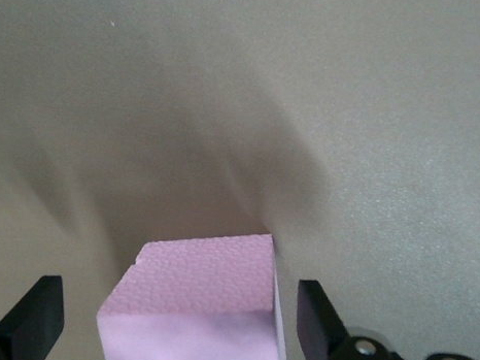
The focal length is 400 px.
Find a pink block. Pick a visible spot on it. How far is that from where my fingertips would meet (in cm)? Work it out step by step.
Where the fingertips would meet: pixel (181, 300), depth ≈ 16.4 cm
Pink block: pixel (187, 320), depth ≈ 12.8 cm
Ahead = object depth − fingertip depth = 12.8 − 16.4 = -3.6 cm
Right of the fingertips ≈ 0.4 cm
Down from the fingertips ≈ -0.7 cm
Total distance = √(ahead² + right² + down²) = √((-3.6)² + 0.4² + (-0.7)²) = 3.7 cm
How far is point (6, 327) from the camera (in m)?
0.115
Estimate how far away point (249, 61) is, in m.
0.166
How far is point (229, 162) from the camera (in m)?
0.176
